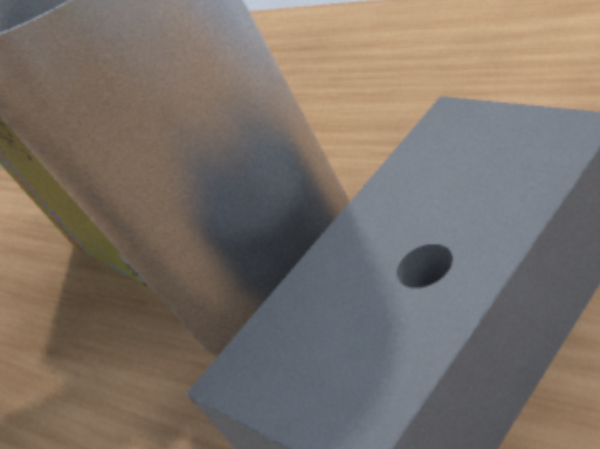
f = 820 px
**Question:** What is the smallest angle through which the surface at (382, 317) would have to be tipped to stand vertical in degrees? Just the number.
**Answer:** 90

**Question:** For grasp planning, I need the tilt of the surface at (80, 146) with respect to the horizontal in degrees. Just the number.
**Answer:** 89

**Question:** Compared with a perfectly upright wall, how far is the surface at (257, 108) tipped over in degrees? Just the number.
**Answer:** 1

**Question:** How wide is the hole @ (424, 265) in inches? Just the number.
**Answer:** 0.8

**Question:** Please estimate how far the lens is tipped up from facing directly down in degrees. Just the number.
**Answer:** 55

